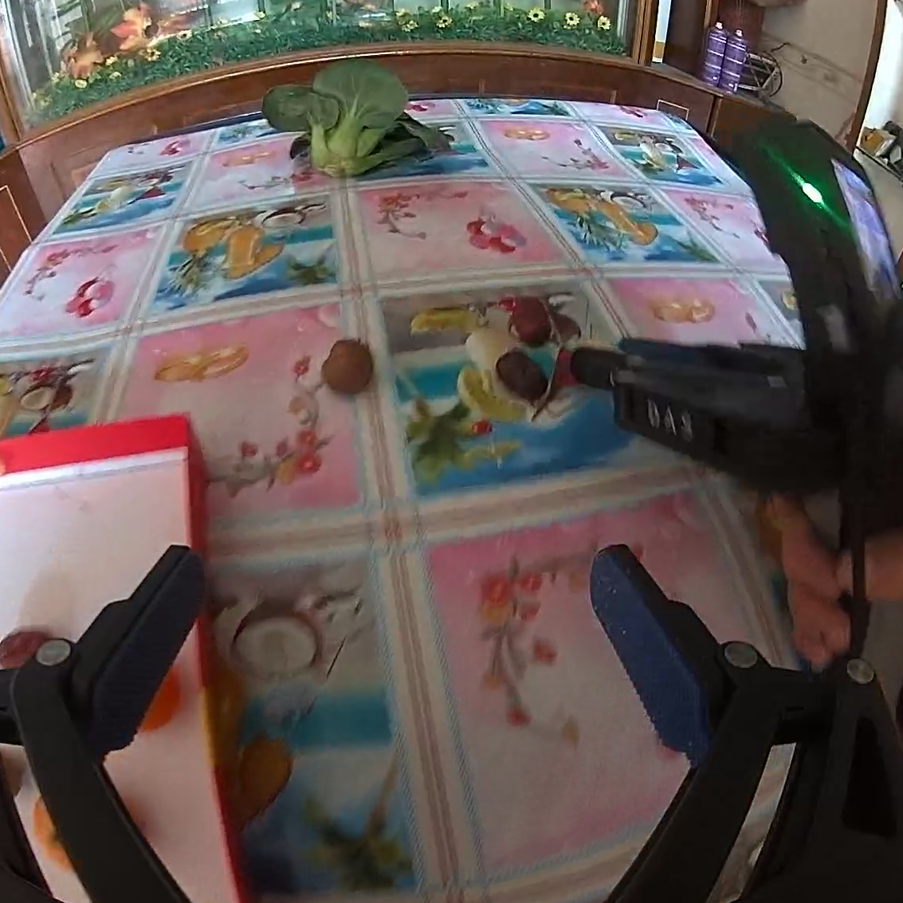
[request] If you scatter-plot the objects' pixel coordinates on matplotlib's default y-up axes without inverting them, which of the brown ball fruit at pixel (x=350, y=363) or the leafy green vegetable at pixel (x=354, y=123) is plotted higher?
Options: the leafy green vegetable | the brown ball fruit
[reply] the brown ball fruit
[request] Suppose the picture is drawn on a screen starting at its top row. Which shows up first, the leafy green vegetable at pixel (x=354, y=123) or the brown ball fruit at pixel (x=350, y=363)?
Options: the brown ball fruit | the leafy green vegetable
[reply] the leafy green vegetable
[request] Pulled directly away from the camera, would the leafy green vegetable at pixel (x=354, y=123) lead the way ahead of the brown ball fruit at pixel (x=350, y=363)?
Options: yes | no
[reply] yes
